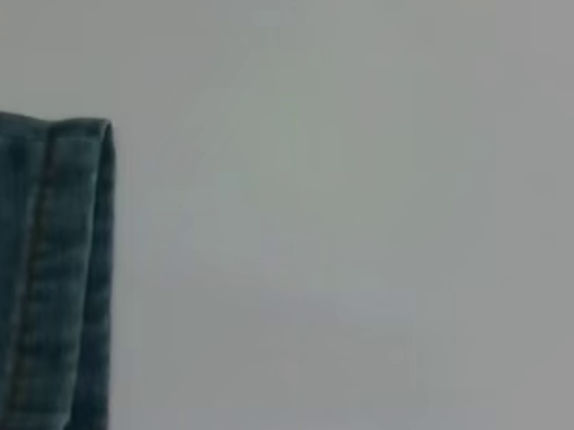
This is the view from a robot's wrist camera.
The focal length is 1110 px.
* **point-to-point distance the spot at x=48, y=250–the spot at x=536, y=6 (cm):** 21.4
* **viewer distance to the spot at x=48, y=250 (cm):** 32.5
* **the spot at x=281, y=67 distance from lens (cm):** 38.7
* **more distant: the spot at x=382, y=384 or the spot at x=536, y=6:** spot at x=536, y=6
* **camera depth of the spot at x=281, y=347 (cm):** 32.4
* **the spot at x=189, y=146 camera distance (cm):** 36.0
* **Euclidean distance the spot at x=281, y=67 to the spot at x=189, y=146 (cm):** 5.0
